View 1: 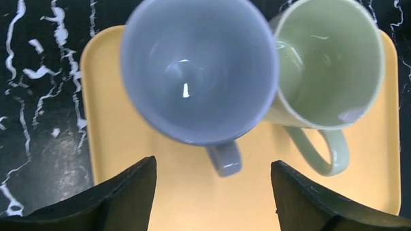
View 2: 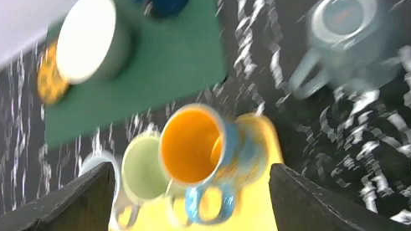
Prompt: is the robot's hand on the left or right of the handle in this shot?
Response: left

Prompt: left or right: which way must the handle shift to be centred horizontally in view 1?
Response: left

